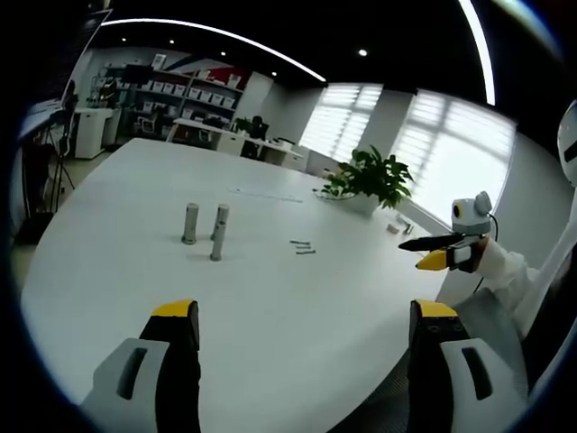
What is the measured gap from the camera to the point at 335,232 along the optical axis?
582 mm

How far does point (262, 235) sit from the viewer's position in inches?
15.48

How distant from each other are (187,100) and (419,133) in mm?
5012

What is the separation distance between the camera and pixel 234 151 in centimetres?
266.9

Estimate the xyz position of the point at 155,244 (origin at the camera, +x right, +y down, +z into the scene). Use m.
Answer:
(-0.223, 0.037, 0.228)

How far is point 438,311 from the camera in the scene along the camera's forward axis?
0.081 m

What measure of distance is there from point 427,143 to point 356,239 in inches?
95.45

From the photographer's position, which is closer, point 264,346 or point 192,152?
point 264,346

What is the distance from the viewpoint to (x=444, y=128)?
1.844 m

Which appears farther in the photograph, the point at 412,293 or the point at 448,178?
the point at 448,178

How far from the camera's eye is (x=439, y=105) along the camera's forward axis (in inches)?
73.12

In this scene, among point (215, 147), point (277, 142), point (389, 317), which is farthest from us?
point (277, 142)

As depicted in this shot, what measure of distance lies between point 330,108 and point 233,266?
420.8cm

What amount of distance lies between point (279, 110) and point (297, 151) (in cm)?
196.8

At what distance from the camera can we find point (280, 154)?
3.355 meters

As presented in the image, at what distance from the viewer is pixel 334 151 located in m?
3.428

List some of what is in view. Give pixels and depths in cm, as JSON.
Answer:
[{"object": "metal pins", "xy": [219, 238], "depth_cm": 26.2}]

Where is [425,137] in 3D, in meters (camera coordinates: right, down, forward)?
(1.739, -1.165, 2.090)
